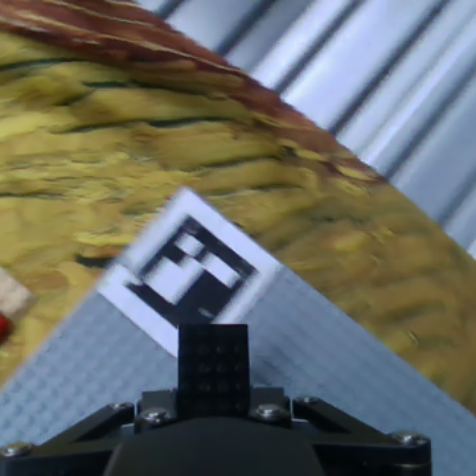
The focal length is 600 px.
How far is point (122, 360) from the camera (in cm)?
29.5
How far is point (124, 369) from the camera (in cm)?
29.6
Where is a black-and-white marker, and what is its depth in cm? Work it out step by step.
Pixel: (195, 270)
Endpoints: (143, 330), (235, 224)
Size in pixels = √((235 − 143)² + (330 − 224)²) = 140 px
Physical size ≈ 7.2 cm
Distance = focal length × physical size ÷ size in pixels = 600 × 7.2 ÷ 140 = 30.9 cm
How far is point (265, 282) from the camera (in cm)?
30.9
